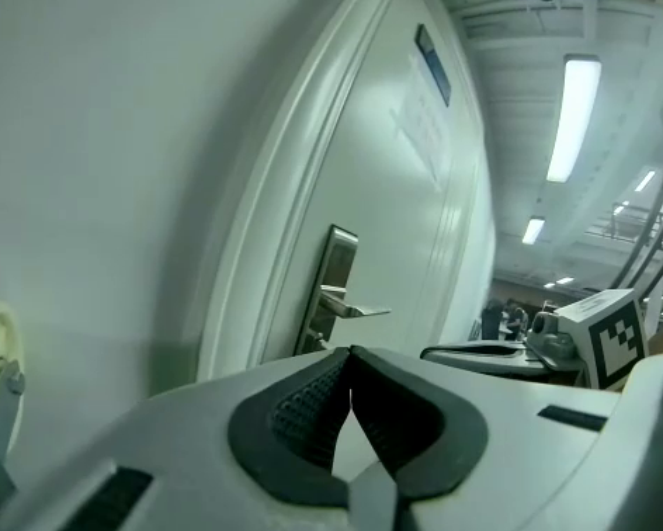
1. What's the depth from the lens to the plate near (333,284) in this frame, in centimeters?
36.7 cm.
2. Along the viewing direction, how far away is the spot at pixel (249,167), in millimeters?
218 mm.
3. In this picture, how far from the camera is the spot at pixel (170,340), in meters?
0.208 m.
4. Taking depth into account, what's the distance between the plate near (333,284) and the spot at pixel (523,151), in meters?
2.318 m.
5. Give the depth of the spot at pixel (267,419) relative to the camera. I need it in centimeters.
5.6 cm.
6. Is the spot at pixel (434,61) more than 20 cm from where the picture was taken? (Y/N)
Y.
